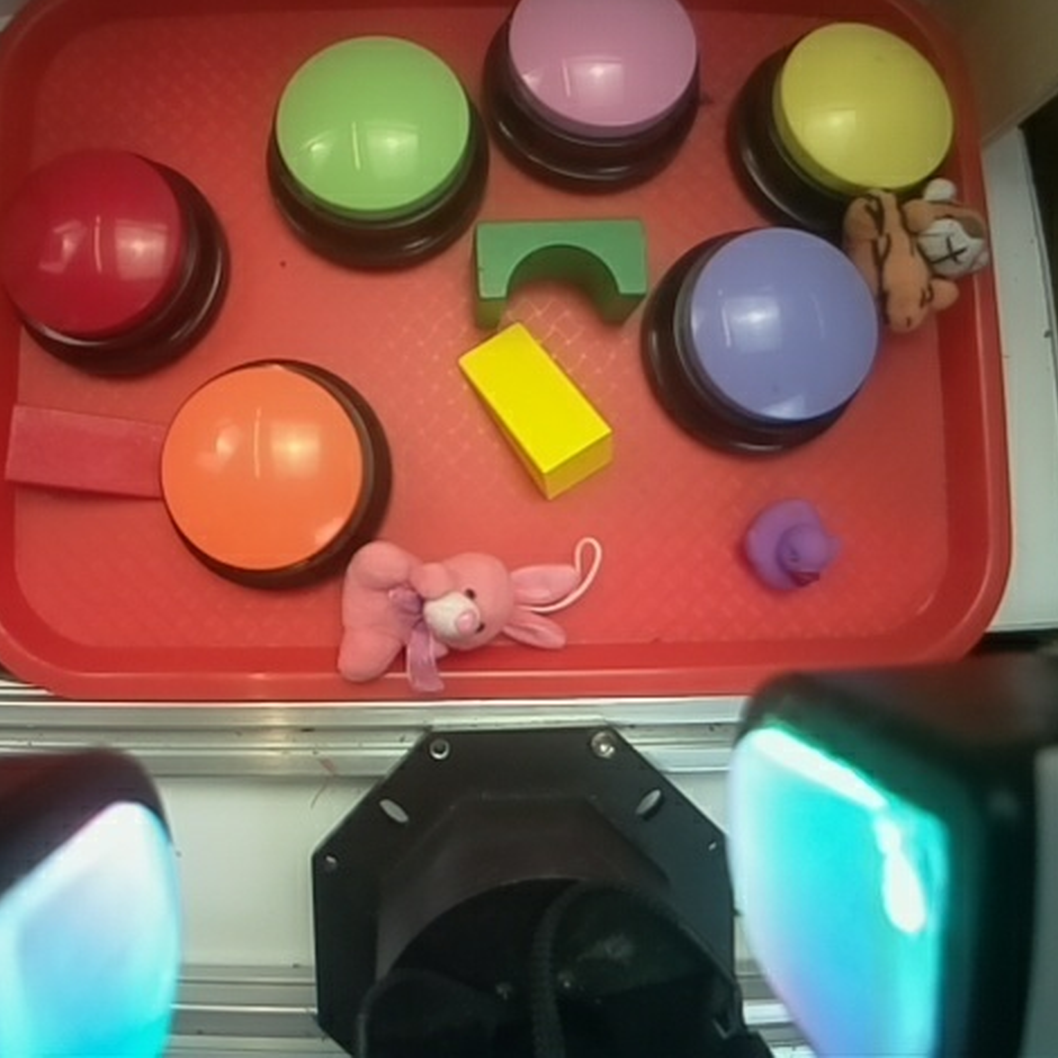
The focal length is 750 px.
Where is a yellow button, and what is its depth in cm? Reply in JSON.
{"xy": [863, 109], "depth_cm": 26.8}
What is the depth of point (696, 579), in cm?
29.0
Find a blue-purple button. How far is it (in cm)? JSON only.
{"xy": [770, 329], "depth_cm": 26.2}
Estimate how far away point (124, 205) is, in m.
0.260
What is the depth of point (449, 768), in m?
0.274
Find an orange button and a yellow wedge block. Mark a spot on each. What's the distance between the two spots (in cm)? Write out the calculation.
Orange button: at (269, 467), depth ≈ 25.7 cm
Yellow wedge block: at (536, 406), depth ≈ 27.6 cm
Offset in the image plane ≈ 9.8 cm
Depth offset = 27.6 − 25.7 = 1.9 cm
Straight-line distance = √(offset in the image plane² + depth offset²) = √(9.8² + 1.9²) = 10.0 cm
